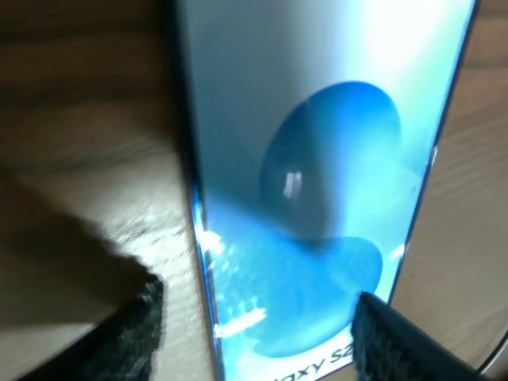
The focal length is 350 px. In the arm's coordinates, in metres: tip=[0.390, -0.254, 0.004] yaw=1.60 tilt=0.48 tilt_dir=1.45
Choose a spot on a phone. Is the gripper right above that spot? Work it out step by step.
Phone: pixel (320, 75)
Where the gripper would land: (241, 297)
Gap right in the image ≈ 0.017 m
Gap up in the image ≈ 0.062 m
Image right, in the arm's axes = (cos(yaw), sin(yaw)) = (cos(1.60), sin(1.60)) = (-0.029, 1.000)
Image up, in the arm's axes = (-sin(yaw), cos(yaw)) = (-1.000, -0.029)
Move = gap right · image right + gap up · image up = 0.017 · (-0.029, 1.000) + 0.062 · (-1.000, -0.029) = (-0.062, 0.015) m
New position = tip + move = (0.390, -0.254) + (-0.062, 0.015) = (0.328, -0.239) m
Distance to move = √((-0.062)² + 0.015²) = 0.064 m
Lined up (within 0.02 m)? 0.064 ≥ 0.02, so no
